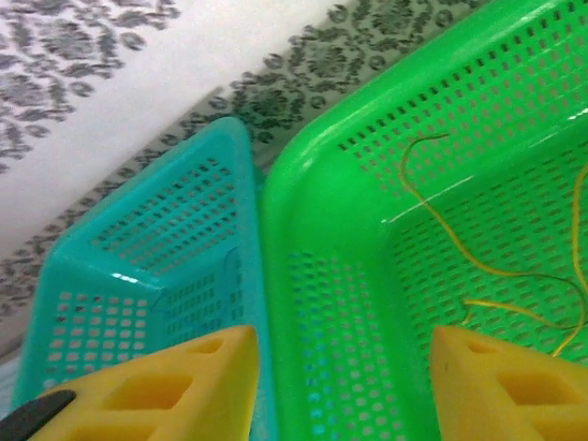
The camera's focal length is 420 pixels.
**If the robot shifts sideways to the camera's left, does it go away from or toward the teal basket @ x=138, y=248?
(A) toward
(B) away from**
A

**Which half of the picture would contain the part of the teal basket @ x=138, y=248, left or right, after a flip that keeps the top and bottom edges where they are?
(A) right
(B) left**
A

